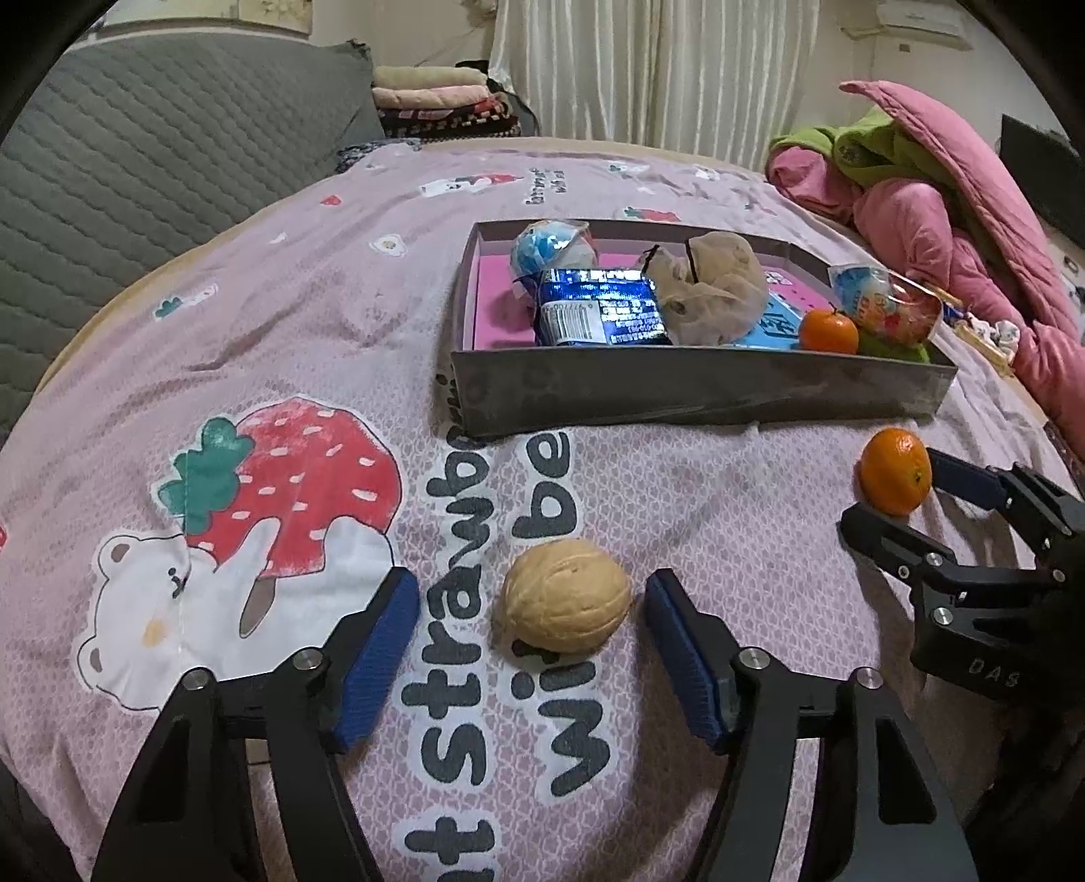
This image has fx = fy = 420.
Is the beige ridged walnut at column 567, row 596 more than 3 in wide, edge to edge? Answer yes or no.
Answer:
No
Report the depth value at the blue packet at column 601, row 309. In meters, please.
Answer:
It's roughly 0.165 m from the lens.
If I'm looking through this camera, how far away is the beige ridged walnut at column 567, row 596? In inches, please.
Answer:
The beige ridged walnut at column 567, row 596 sits about 3.8 in away.
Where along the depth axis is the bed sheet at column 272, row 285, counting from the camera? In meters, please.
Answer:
About 0.271 m from the camera.
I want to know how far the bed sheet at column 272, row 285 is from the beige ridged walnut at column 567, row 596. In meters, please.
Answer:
That's roughly 0.336 m.
